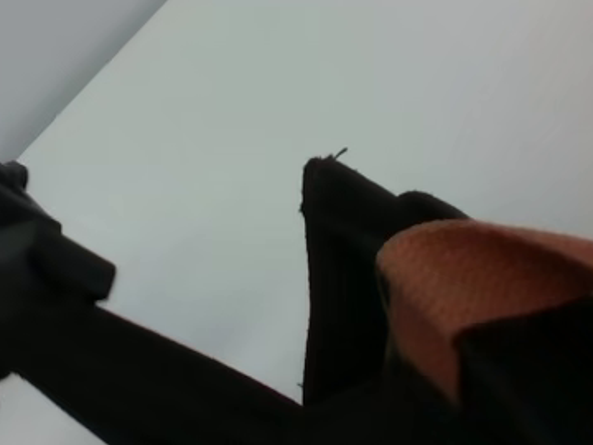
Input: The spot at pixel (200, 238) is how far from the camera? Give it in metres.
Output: 0.548 meters
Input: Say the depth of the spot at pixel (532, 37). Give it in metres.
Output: 0.504 meters
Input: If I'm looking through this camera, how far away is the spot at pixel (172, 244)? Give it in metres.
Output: 0.557 meters
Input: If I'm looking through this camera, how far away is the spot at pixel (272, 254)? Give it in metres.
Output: 0.511 meters
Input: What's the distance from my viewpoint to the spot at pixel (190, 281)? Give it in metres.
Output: 0.531 meters
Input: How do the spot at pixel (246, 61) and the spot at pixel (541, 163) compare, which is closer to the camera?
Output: The spot at pixel (541, 163)
